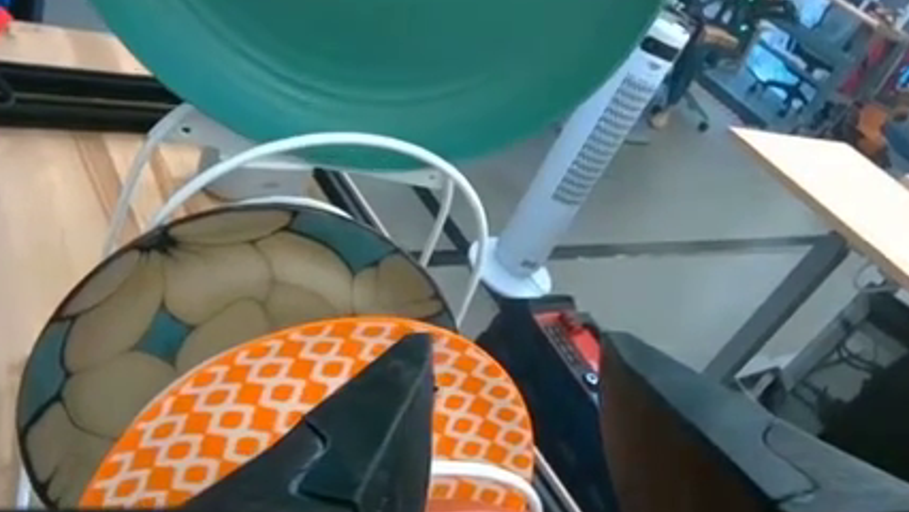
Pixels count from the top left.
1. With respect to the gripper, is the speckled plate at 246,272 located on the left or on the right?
That's left.
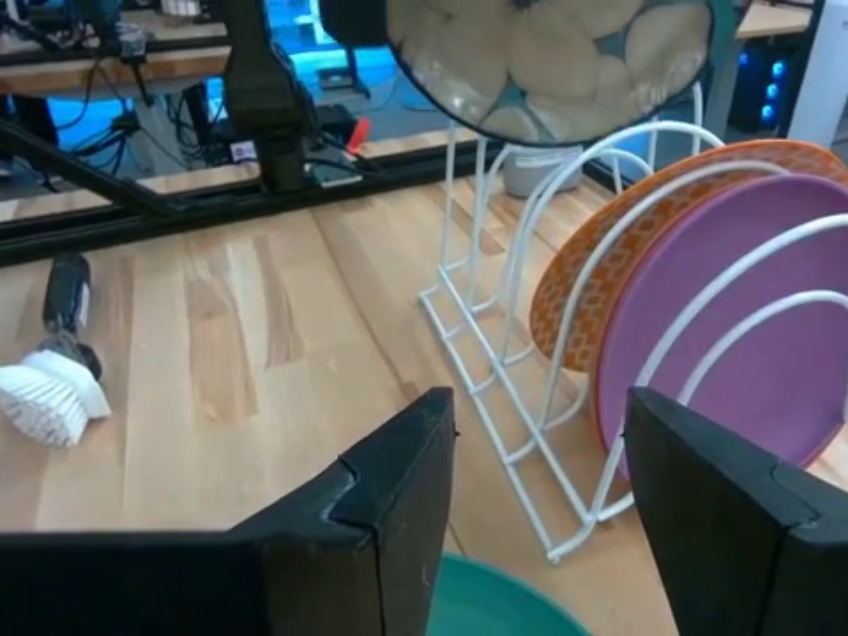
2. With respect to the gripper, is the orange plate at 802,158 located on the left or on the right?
That's right.
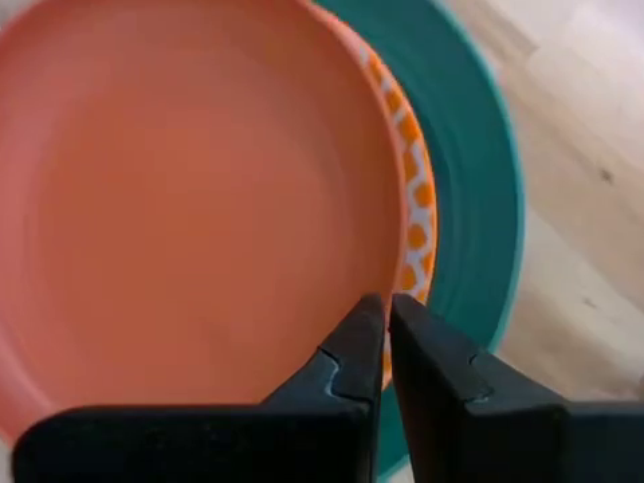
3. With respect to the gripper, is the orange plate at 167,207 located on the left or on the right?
That's left.
